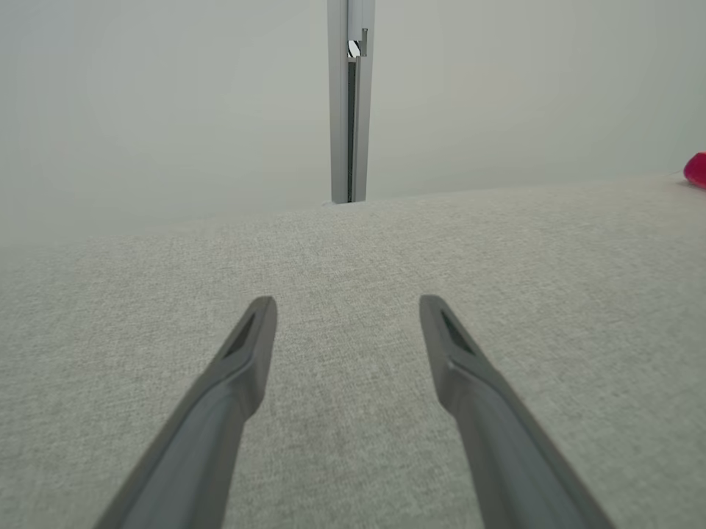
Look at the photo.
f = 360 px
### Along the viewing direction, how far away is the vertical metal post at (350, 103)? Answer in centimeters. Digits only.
58.3

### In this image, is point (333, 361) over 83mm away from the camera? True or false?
true

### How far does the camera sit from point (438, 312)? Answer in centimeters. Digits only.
9.6

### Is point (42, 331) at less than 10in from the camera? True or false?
true

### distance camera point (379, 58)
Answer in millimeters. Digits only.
549

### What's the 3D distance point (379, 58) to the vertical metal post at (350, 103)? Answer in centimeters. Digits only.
7.8

